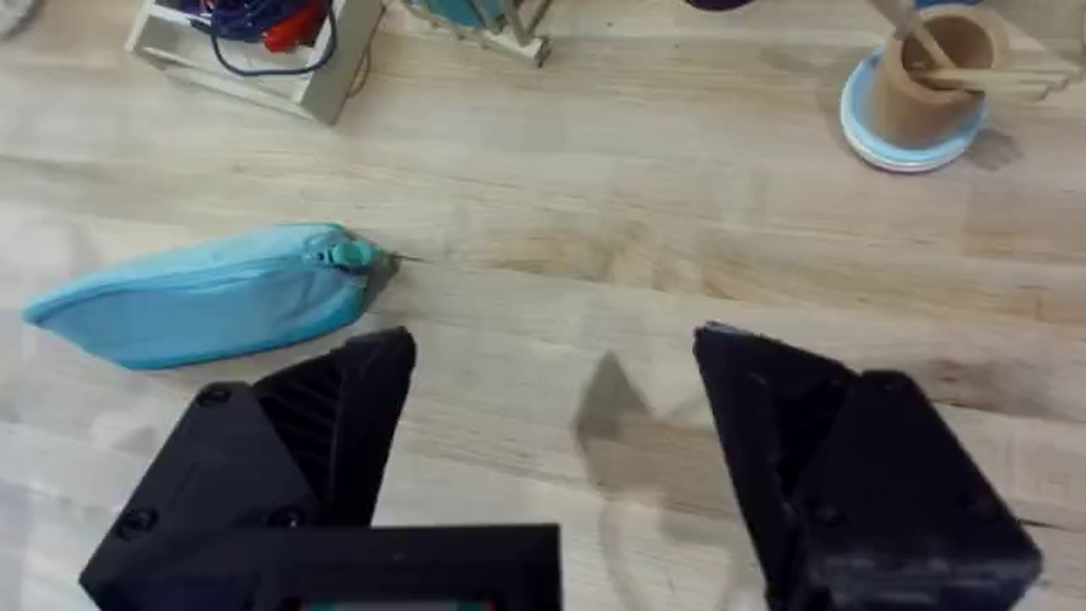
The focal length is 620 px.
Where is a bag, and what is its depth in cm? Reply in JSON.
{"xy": [202, 297], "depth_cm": 39.7}
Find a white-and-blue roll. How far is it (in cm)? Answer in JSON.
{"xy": [861, 129], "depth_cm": 38.1}
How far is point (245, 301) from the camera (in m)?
0.402
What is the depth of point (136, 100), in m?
0.549
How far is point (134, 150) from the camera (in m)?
0.540
